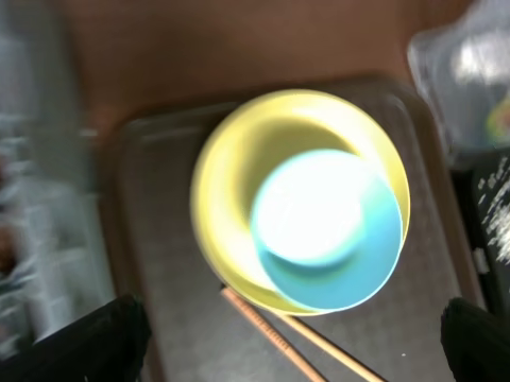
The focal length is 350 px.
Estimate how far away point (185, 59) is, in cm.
29.8
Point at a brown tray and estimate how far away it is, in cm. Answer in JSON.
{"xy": [208, 348], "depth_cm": 27.5}
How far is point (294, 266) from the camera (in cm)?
29.3
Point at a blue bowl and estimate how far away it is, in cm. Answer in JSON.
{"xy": [326, 223], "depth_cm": 30.7}
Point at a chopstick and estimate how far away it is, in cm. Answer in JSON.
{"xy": [248, 312], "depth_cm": 28.3}
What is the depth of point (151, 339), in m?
0.264
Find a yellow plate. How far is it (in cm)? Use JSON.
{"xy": [290, 122], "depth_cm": 30.4}
